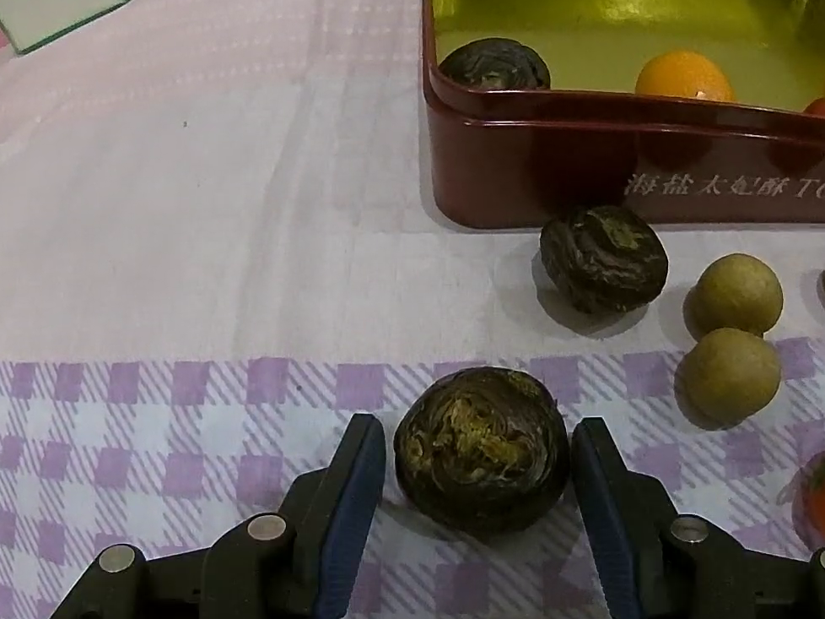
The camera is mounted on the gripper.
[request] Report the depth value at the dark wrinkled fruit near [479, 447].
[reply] roughly 10.1 cm
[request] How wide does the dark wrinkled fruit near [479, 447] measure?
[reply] roughly 3.7 cm
